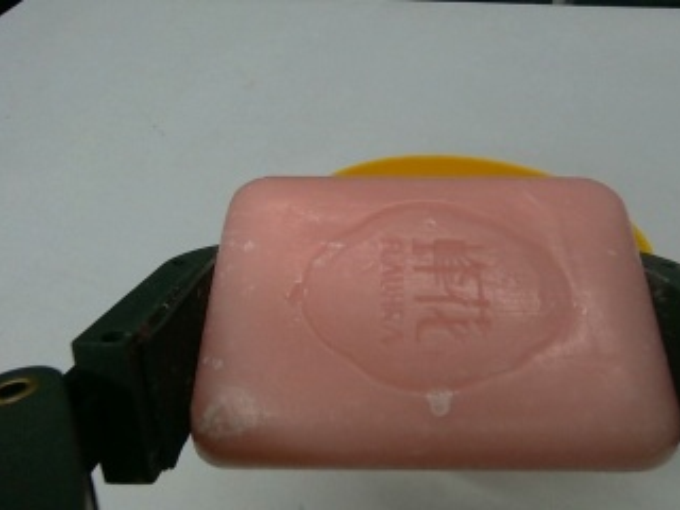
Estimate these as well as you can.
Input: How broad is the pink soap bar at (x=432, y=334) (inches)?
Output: 1.9 inches
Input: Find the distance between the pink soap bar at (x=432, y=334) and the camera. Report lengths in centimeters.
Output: 7.3 centimeters
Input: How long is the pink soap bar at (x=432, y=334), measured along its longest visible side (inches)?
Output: 2.9 inches
